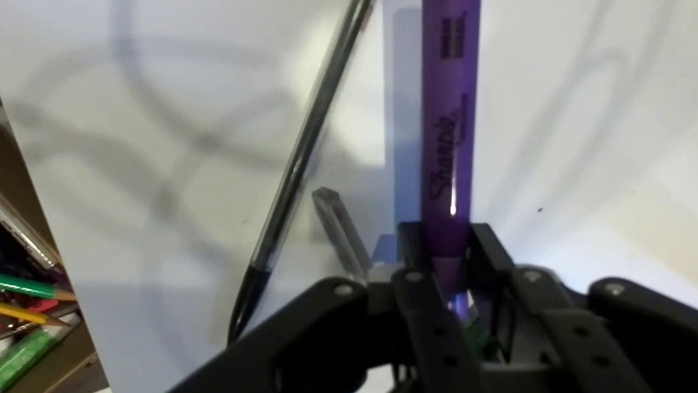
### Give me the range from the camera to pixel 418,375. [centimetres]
Around 8.5 cm.

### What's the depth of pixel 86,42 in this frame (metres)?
That's 0.145 m.

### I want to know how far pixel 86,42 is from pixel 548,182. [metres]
Best guess: 0.184 m.

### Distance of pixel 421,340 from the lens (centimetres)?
Roughly 9.4 cm from the viewpoint.

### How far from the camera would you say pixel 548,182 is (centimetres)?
I'd say 21.8 cm.

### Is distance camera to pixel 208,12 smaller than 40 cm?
yes

